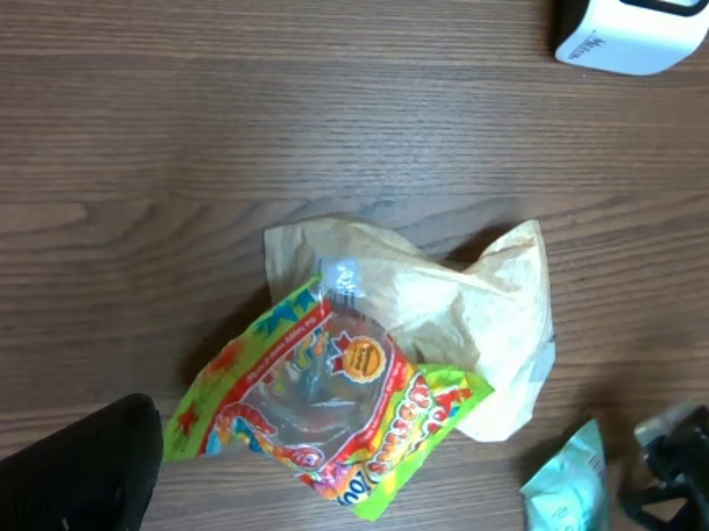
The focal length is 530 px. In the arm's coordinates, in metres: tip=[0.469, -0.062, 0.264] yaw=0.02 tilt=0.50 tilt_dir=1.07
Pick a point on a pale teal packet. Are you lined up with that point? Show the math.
Pale teal packet: at (567, 500)
Where the gripper would land: (332, 283)
Offset right in the image ≈ 0.164 m
Offset up in the image ≈ -0.158 m
Image right, in the arm's axes = (cos(yaw), sin(yaw)) = (cos(0.02), sin(0.02)) = (1.000, 0.020)
Image up, in the arm's axes = (-sin(yaw), cos(yaw)) = (-0.020, 1.000)
Move = offset right × image right + offset up × image up = 0.164 × (1.000, 0.020) + (-0.158) × (-0.020, 1.000) = (0.167, -0.155) m
Target = tip + move = (0.469, -0.062) + (0.167, -0.155) = (0.636, -0.217) m
Length of the move = √(0.167² + (-0.155)²) = 0.228 m
Lined up (within 0.02 m)? 0.228 ≥ 0.02, so no
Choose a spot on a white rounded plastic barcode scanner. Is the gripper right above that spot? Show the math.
White rounded plastic barcode scanner: at (639, 4)
Where the gripper would land: (332, 283)
Offset right in the image ≈ 0.188 m
Offset up in the image ≈ 0.174 m
Image right, in the arm's axes = (cos(yaw), sin(yaw)) = (cos(0.02), sin(0.02)) = (1.000, 0.020)
Image up, in the arm's axes = (-sin(yaw), cos(yaw)) = (-0.020, 1.000)
Move = offset right × image right + offset up × image up = 0.188 × (1.000, 0.020) + 0.174 × (-0.020, 1.000) = (0.185, 0.178) m
Target = tip + move = (0.469, -0.062) + (0.185, 0.178) = (0.654, 0.116) m
Length of the move = √(0.185² + 0.178²) = 0.257 m
Lined up (within 0.02 m)? 0.257 ≥ 0.02, so no
